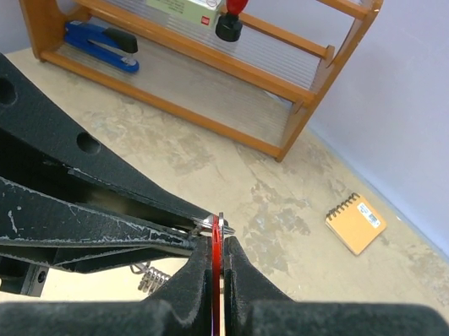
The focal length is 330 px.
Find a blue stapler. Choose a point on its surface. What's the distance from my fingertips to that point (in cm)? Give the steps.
Where the fingertips would meet: pixel (218, 242), depth ≈ 15.0 cm
Blue stapler: pixel (111, 46), depth ≈ 62.4 cm
Ahead = object depth - fingertip depth = 62.4 - 15.0 = 47.4 cm
Right of the fingertips ≈ -20.7 cm
Down from the fingertips ≈ -32.1 cm
Distance = √(ahead² + right² + down²) = √(47.4² + (-20.7)² + (-32.1)²) = 60.9 cm
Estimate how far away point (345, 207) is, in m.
0.603
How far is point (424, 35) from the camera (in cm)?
49.7
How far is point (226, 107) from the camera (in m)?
0.666
